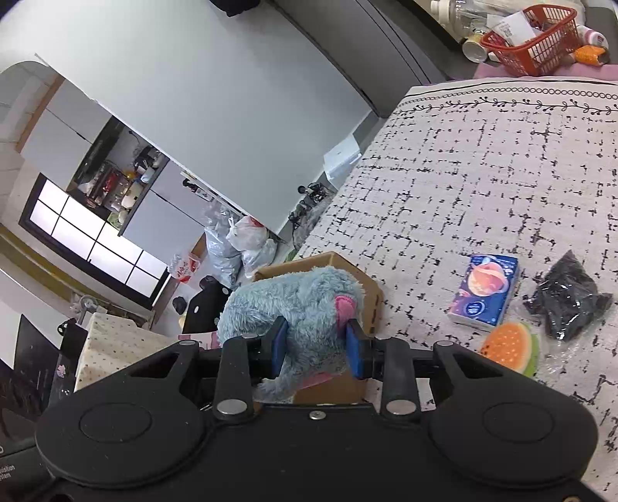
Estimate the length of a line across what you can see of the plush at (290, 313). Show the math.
Physical size ≈ 5.9 cm
Edge pixels: (272, 277), (321, 376)
Size in the image = √((321 − 272)² + (376 − 277)²) = 110 px
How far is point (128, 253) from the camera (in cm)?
252.8
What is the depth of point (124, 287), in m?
2.617
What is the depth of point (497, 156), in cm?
29.8
